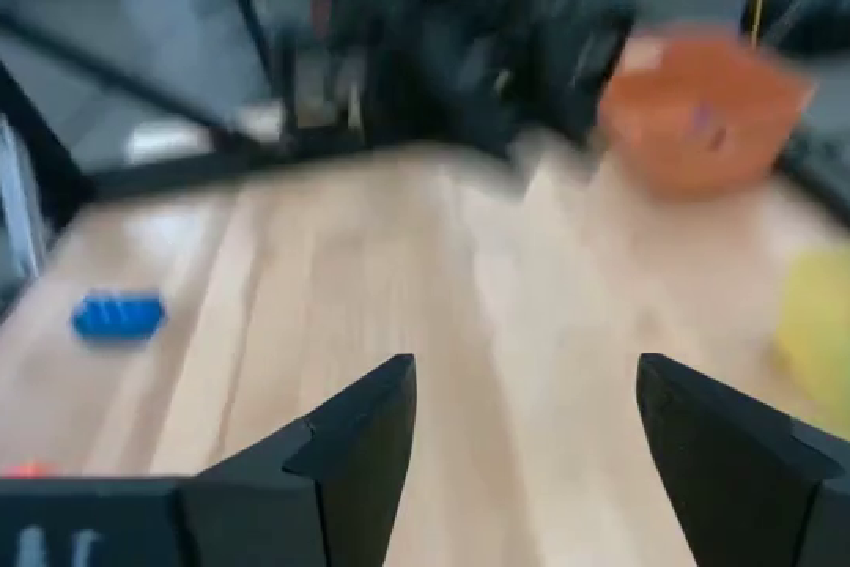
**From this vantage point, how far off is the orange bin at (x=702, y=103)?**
The photo places the orange bin at (x=702, y=103) at a depth of 558 millimetres.

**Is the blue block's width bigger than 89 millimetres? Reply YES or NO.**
NO

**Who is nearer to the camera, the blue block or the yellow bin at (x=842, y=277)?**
Between the yellow bin at (x=842, y=277) and the blue block, the nearer to the camera turns out to be the yellow bin.

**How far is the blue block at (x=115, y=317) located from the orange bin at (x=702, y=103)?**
The distance separating the blue block at (x=115, y=317) and the orange bin at (x=702, y=103) is roughly 604 millimetres.

